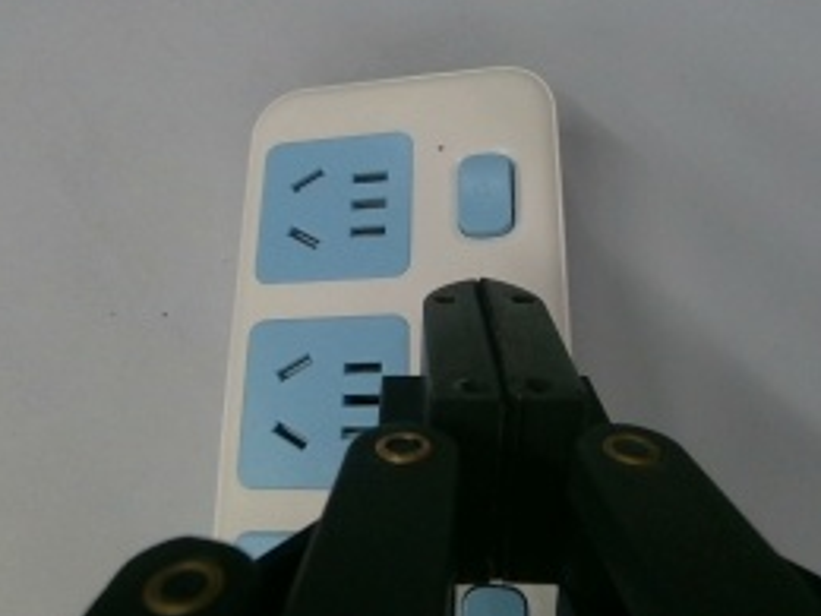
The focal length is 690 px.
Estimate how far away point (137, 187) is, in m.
0.199
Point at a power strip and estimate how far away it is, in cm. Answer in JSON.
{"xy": [405, 165], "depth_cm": 14.8}
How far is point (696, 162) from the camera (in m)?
0.164
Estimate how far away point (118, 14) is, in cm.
22.3
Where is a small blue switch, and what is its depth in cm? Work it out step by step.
Pixel: (484, 169)
Edges: (459, 195), (513, 195)
Apparent size = 513 - 459 = 54 px
True size ≈ 1.1 cm
Depth = focal length · true size / apparent size = 690 · 1.1 / 54 = 14.1 cm
